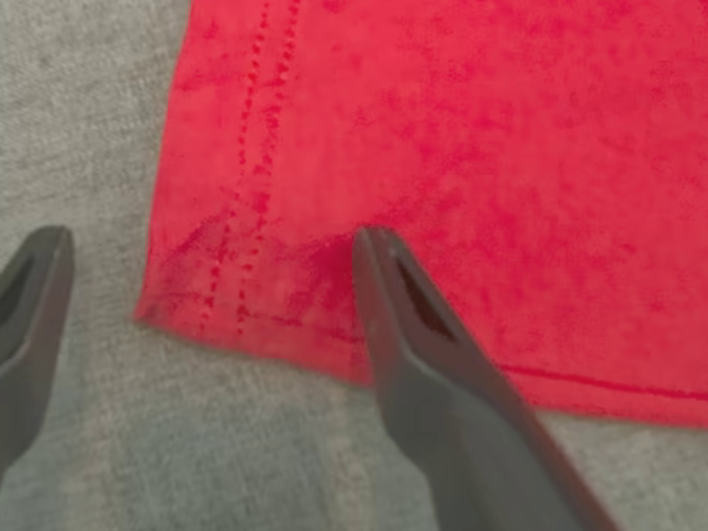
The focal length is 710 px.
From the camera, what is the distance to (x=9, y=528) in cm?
10.2

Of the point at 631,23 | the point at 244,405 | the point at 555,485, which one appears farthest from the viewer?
the point at 631,23

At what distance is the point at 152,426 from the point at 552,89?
0.089 meters

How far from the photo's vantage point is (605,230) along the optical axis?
0.418 feet

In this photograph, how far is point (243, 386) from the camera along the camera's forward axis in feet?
0.368

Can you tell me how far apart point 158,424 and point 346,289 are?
0.037 m

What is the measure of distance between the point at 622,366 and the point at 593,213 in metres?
0.025

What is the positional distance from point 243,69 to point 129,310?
0.046 metres

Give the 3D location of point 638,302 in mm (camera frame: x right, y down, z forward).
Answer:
(45, 5, 126)

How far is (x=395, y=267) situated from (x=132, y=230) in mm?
45

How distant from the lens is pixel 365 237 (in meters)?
0.103

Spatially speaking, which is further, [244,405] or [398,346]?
[244,405]

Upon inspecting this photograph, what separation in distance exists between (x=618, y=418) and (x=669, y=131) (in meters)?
0.050

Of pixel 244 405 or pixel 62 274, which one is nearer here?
pixel 62 274

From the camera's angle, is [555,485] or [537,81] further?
[537,81]

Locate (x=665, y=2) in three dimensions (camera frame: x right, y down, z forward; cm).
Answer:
(5.5, -4.8, 13.8)

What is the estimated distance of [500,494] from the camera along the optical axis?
74 millimetres

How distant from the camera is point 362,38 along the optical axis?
126 millimetres

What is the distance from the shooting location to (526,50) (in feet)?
0.431

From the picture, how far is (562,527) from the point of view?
0.070 m

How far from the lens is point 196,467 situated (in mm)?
109

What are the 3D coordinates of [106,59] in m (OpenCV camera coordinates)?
(-0.044, -0.037, 0.118)

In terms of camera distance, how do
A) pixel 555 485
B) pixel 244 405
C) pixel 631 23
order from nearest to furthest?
pixel 555 485, pixel 244 405, pixel 631 23
